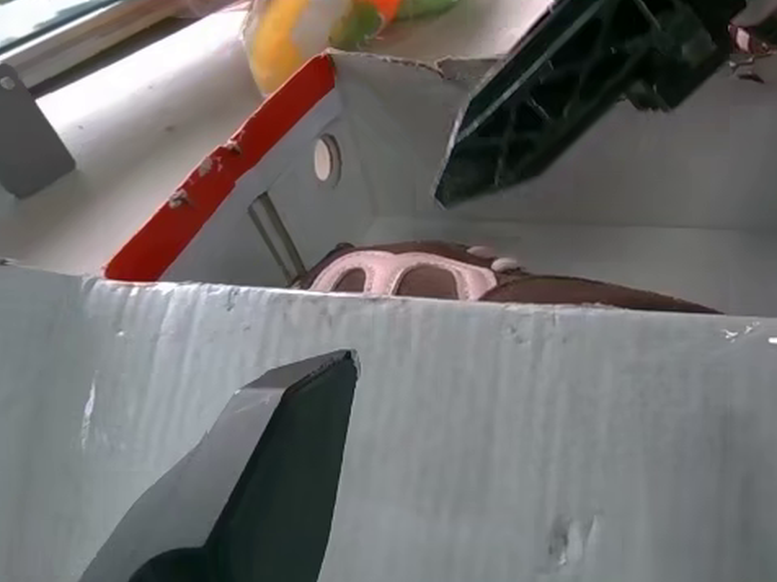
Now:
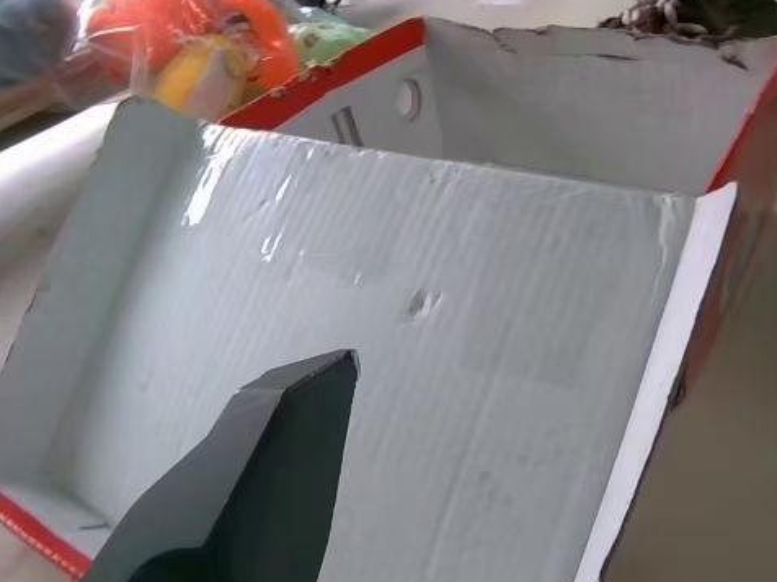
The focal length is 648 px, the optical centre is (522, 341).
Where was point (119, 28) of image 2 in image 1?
out of view
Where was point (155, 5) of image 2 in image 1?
out of view
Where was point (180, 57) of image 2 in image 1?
out of view
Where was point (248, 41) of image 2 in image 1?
out of view
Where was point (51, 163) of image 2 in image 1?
[172, 67]
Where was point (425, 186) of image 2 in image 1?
moved
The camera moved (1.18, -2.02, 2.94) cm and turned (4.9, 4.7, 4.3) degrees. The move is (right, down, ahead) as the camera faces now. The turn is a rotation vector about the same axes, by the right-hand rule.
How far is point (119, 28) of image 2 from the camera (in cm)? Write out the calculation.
Match in image 1: out of view, so can't triangulate
Estimated depth ≈ 35.7 cm
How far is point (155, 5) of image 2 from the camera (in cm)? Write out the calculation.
Match in image 1: out of view, so can't triangulate
Estimated depth ≈ 35.8 cm
